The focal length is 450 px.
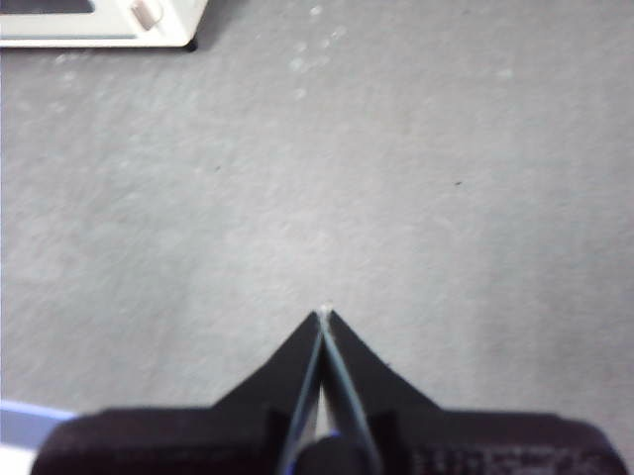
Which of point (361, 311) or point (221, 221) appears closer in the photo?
point (361, 311)

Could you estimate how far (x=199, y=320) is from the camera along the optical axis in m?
0.398

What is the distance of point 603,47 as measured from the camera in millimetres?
489

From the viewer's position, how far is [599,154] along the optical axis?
42.8cm

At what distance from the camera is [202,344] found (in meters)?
0.387

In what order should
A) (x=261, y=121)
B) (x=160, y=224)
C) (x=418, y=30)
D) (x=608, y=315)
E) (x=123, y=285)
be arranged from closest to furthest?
(x=608, y=315) < (x=123, y=285) < (x=160, y=224) < (x=261, y=121) < (x=418, y=30)

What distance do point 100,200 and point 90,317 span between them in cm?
12.9

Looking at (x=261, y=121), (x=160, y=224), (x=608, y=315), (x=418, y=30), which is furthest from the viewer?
(x=418, y=30)

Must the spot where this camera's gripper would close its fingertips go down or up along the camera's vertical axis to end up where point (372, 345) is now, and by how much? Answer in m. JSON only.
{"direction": "down", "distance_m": 0.065}

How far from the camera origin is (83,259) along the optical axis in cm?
44.1

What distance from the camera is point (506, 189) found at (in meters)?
0.423

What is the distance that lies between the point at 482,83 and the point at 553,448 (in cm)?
49.4

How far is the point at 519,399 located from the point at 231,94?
42.8 centimetres

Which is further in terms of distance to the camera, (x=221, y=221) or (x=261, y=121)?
(x=261, y=121)

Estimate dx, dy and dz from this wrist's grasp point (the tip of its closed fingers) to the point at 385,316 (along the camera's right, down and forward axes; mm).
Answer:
(52, 43, 248)

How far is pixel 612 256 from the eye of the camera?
0.382 meters

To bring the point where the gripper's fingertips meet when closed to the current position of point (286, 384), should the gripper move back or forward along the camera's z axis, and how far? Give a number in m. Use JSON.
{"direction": "back", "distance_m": 0.047}

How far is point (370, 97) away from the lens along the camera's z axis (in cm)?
49.6

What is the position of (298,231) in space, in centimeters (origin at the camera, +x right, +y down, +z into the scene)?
(-2.5, -0.5, 42.9)

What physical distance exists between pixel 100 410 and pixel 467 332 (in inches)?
12.16

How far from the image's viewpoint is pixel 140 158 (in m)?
0.493

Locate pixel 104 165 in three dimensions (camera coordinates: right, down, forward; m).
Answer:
(-0.242, -0.078, 0.494)

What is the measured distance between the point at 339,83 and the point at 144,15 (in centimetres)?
22.9

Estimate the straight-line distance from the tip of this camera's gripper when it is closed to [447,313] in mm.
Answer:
266

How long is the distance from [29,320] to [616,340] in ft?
1.664

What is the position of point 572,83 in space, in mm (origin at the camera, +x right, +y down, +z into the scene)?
(259, -160, 471)

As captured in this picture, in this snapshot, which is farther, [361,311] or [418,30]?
[418,30]
